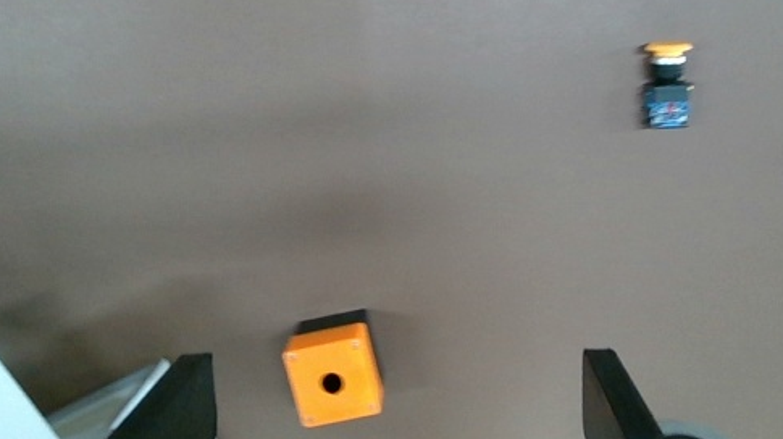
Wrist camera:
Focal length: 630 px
the orange box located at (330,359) left/right from fingers: 0.085 m left
TCP to the orange box along tool axis: 0.384 m
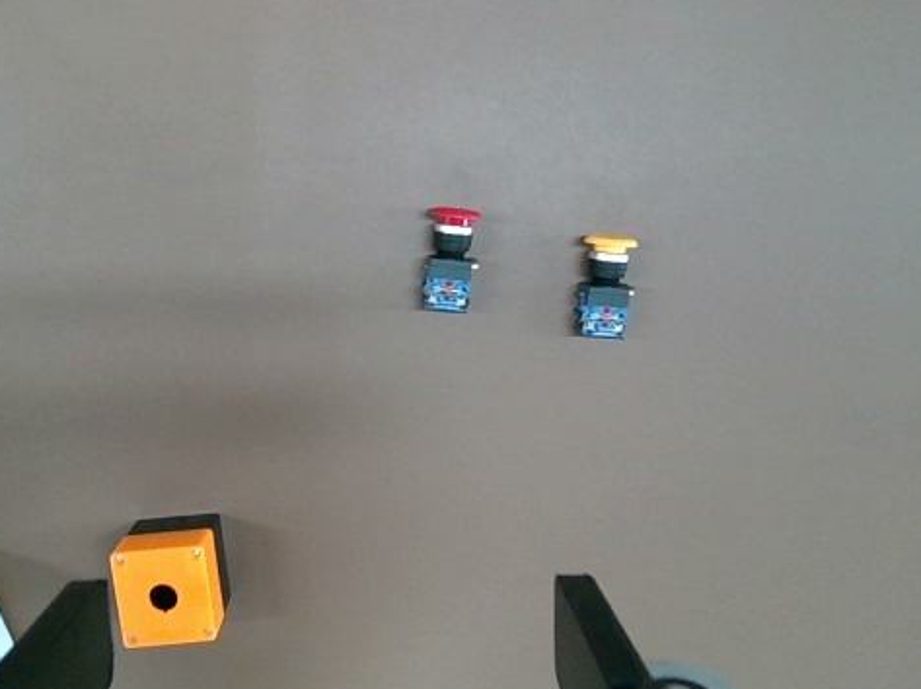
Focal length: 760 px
the orange box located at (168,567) left/right from fingers: 0.146 m left
TCP to the orange box along tool axis: 0.384 m
